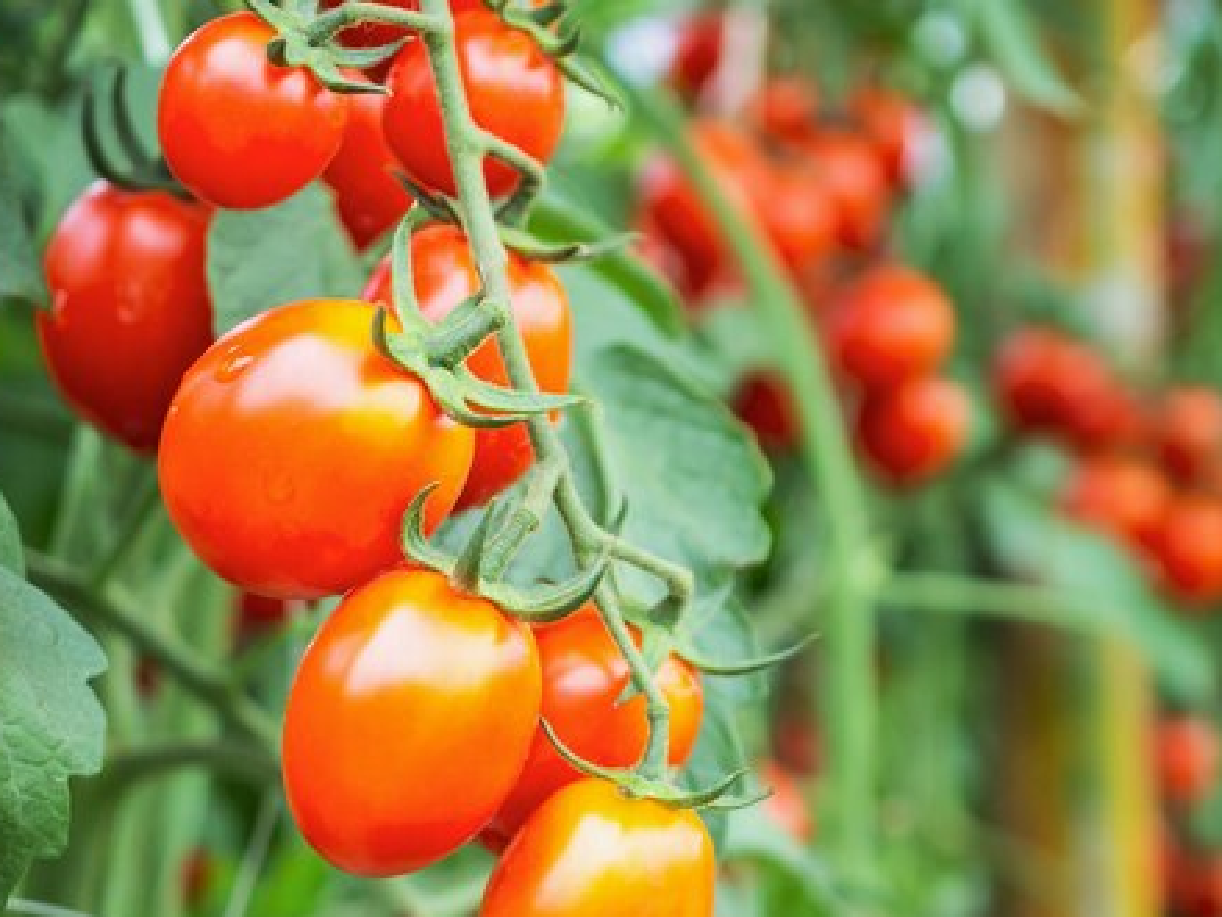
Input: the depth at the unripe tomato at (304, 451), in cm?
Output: 40.8 cm.
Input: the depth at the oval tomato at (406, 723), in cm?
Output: 40.1 cm.
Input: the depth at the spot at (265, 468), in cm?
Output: 41.0 cm.
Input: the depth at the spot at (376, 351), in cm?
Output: 41.1 cm.
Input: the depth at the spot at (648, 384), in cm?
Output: 52.4 cm.
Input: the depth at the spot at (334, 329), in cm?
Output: 41.3 cm.
